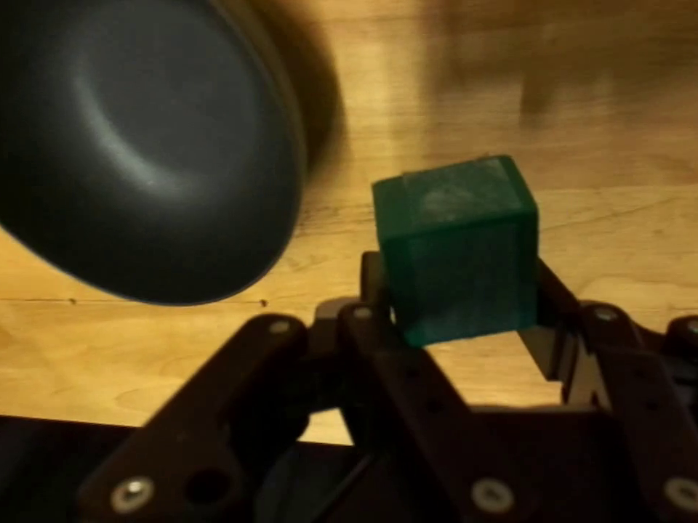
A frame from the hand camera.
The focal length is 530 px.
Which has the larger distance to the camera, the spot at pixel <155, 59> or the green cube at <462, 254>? the spot at pixel <155, 59>
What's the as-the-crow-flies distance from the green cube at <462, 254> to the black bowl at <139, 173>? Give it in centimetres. about 21.6 cm
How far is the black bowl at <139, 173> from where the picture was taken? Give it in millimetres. about 290 mm
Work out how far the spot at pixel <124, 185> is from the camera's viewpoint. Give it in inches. about 11.4 in
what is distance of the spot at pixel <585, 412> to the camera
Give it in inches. about 3.7 in
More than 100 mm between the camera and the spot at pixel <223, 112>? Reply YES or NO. YES
